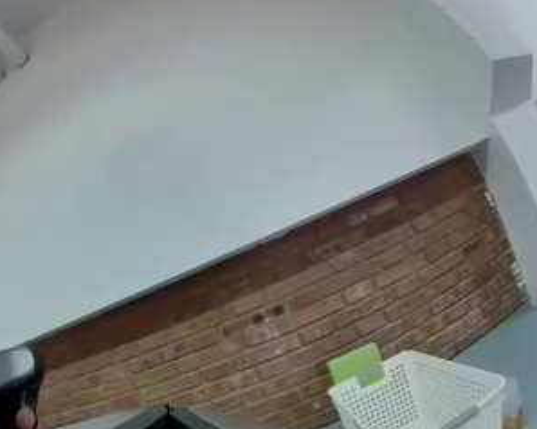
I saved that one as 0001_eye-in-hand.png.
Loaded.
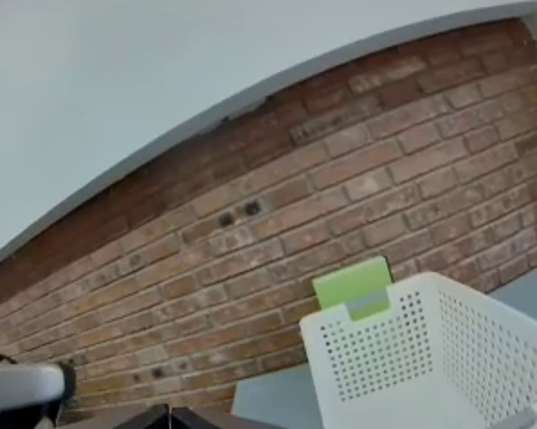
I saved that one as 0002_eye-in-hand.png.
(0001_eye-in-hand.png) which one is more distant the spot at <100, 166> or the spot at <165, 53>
The spot at <165, 53>

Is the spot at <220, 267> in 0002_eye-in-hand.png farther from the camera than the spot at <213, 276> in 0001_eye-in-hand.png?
No

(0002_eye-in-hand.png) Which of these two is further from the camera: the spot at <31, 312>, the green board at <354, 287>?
The spot at <31, 312>

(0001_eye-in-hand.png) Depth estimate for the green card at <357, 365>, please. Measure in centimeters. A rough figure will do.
77 cm

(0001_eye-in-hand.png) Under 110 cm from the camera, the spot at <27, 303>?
Yes

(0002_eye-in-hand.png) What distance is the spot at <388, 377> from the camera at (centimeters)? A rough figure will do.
49 cm

